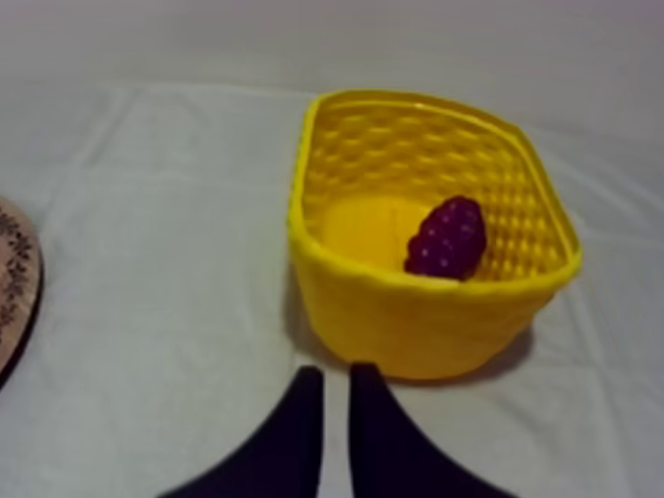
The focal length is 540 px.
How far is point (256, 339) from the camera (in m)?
0.364
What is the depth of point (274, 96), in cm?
61.0
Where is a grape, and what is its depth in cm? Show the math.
Pixel: (447, 237)
Edge pixels: (419, 231), (485, 243)
Size in pixels = √((485 − 419)² + (243 − 231)²) = 67 px
Physical size ≈ 5.1 cm
Depth = focal length × physical size / size in pixels = 540 × 5.1 / 67 = 41.1 cm
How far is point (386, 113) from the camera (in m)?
0.424
